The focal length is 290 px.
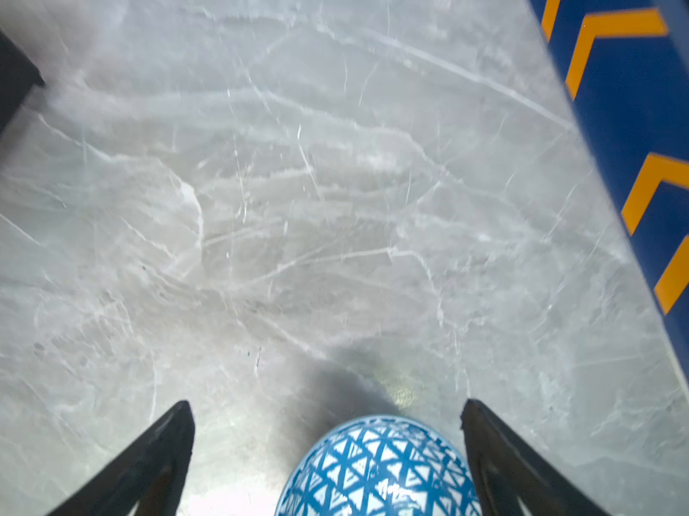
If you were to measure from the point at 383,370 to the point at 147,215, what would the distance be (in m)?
0.214

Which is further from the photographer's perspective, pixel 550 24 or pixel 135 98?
pixel 550 24

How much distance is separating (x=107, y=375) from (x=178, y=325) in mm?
54

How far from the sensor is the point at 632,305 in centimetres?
27.2

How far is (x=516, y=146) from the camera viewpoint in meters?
0.286

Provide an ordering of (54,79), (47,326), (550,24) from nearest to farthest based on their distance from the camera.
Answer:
(47,326) < (54,79) < (550,24)

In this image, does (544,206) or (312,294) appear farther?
(544,206)

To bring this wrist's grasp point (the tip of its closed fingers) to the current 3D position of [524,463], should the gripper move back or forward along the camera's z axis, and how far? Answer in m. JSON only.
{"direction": "back", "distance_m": 0.025}

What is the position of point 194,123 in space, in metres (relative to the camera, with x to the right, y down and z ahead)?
(-0.129, -0.108, 0.238)

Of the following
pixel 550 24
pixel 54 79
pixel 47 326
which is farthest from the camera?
pixel 550 24

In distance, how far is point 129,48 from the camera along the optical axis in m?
0.241

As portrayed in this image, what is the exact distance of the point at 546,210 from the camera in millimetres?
277

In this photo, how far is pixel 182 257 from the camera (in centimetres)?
21.6

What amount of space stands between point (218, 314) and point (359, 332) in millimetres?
107

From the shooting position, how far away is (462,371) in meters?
0.235

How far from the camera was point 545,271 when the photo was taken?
0.868 feet

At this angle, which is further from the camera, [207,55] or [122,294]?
[207,55]

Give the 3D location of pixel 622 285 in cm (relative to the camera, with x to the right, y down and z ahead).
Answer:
(24.6, 2.2, 27.4)

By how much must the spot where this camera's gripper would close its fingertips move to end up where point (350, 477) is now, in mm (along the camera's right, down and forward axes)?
(9, 59, 60)

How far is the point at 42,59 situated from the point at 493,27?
1.409 ft

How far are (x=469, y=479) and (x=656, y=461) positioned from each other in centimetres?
19.5

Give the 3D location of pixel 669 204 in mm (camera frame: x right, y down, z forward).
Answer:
(320, -51, 306)

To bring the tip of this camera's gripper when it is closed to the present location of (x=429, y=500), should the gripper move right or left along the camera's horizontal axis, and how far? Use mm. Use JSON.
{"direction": "right", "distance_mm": 51}

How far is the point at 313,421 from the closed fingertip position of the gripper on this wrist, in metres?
0.131

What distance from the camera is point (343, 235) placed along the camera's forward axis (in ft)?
0.788

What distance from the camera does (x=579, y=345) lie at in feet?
0.839

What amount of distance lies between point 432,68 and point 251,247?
0.241m
